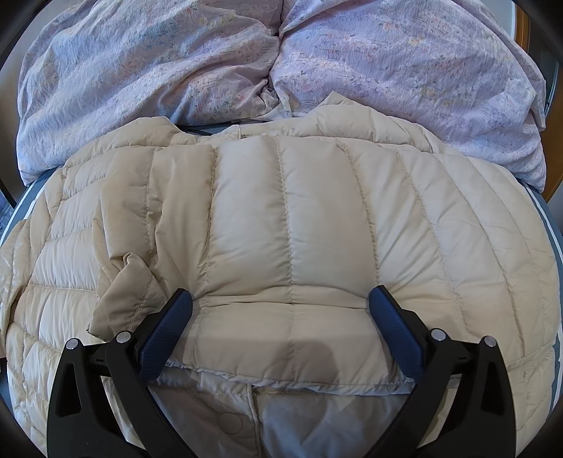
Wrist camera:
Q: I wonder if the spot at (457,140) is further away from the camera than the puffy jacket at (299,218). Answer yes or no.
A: yes
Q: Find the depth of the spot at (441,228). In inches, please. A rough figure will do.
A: Around 5 inches.
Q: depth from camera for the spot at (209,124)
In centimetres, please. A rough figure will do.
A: That's 23 centimetres.
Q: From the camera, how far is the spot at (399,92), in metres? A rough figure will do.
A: Depth: 0.18 metres.
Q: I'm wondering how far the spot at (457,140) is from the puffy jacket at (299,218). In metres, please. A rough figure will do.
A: I'd say 0.25 metres.
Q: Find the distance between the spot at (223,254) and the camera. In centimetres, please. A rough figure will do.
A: The depth is 11 centimetres.
